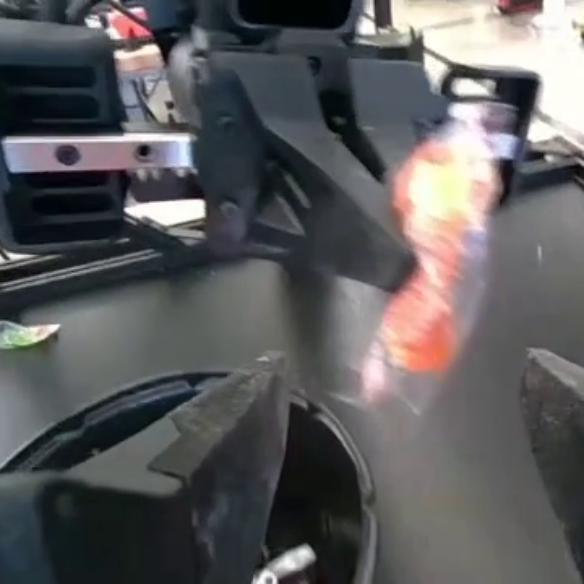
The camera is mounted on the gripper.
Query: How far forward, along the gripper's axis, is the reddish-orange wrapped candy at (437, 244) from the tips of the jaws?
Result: 0.014m
